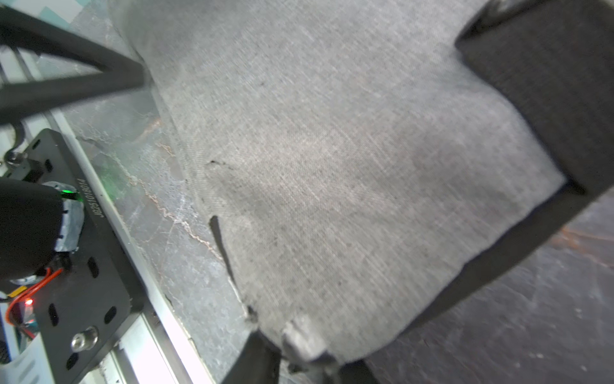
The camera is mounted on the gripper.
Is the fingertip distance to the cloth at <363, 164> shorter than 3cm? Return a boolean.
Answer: False
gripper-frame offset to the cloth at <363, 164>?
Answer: 2.3cm right, 5.8cm up and 1.7cm forward
